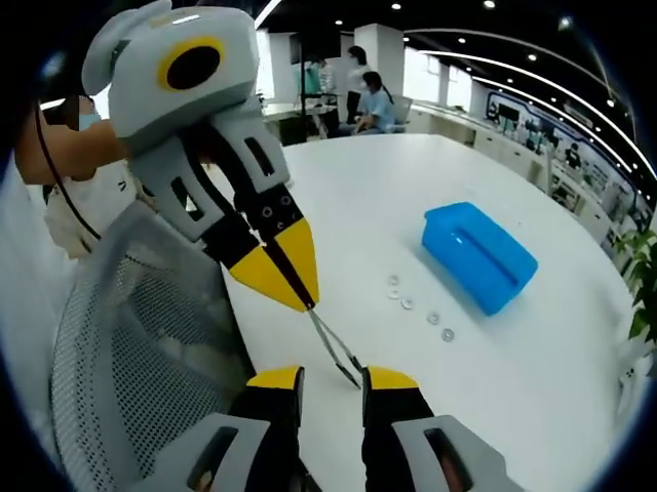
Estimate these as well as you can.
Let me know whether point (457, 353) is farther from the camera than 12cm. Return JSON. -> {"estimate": true}
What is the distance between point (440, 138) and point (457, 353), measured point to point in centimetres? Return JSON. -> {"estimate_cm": 110.3}
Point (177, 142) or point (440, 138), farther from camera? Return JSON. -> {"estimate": "point (440, 138)"}
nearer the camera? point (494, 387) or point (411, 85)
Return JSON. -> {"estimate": "point (494, 387)"}
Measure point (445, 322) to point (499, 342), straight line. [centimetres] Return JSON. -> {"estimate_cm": 8.4}
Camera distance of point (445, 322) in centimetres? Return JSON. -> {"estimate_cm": 22.2}
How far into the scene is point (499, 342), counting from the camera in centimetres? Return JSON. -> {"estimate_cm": 19.4}
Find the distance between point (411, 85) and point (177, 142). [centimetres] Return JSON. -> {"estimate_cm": 553.9}
